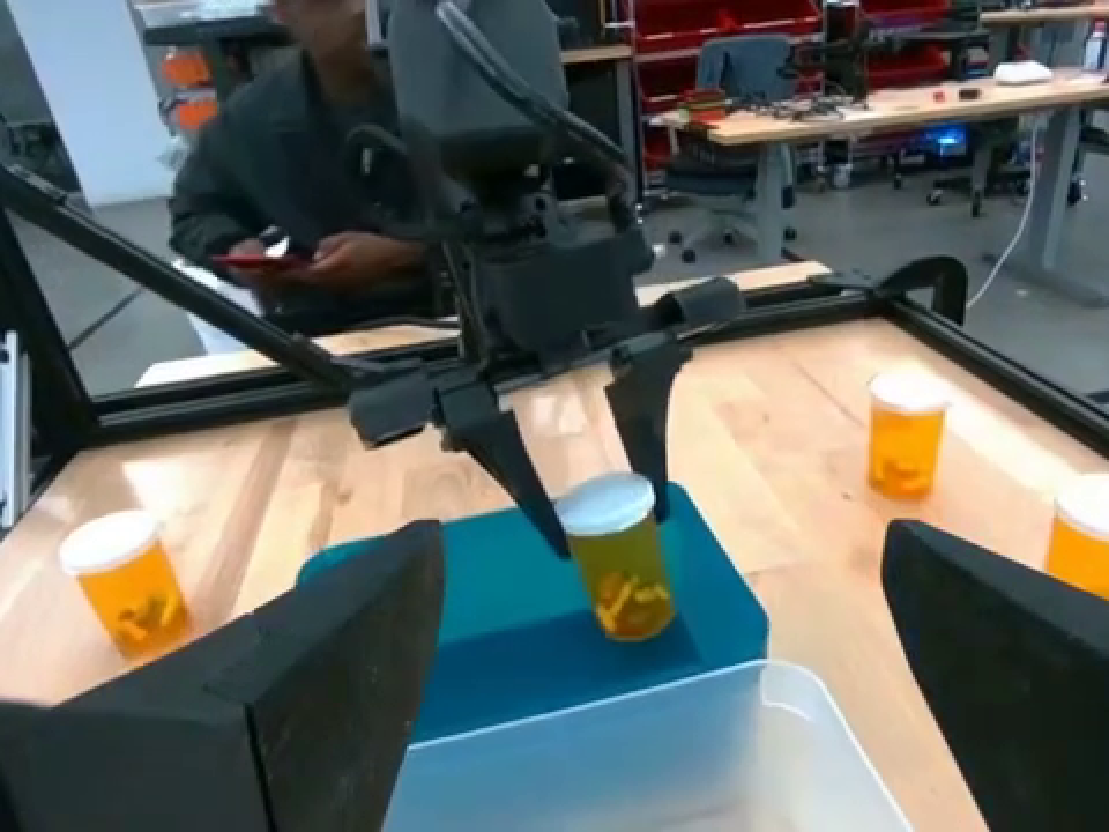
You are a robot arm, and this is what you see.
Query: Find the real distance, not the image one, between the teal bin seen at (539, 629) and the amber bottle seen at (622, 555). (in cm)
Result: Looks like 8.5 centimeters.
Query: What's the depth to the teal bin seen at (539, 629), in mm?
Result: Its depth is about 383 millimeters.
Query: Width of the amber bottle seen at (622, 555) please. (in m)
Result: 0.037 meters wide.
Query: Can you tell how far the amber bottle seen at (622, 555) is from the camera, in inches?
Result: I'd say 12.8 inches.
